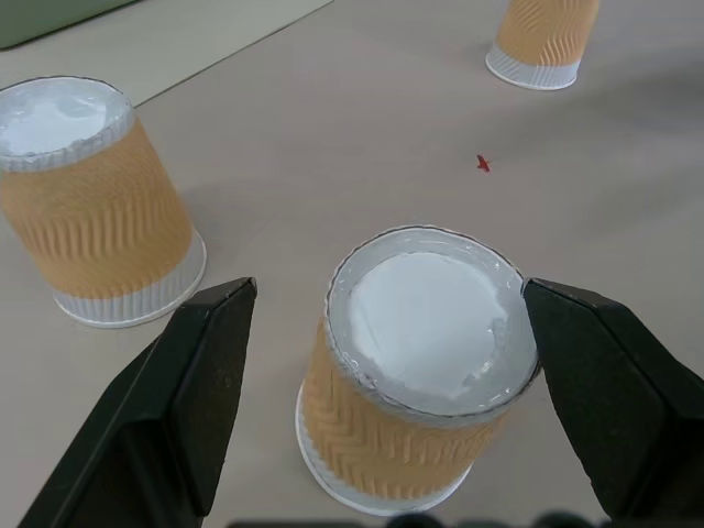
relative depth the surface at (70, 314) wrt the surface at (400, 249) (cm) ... 7.3
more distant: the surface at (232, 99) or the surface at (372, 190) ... surface at (232, 99)
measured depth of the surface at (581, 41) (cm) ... 31.3
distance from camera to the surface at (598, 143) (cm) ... 29.1
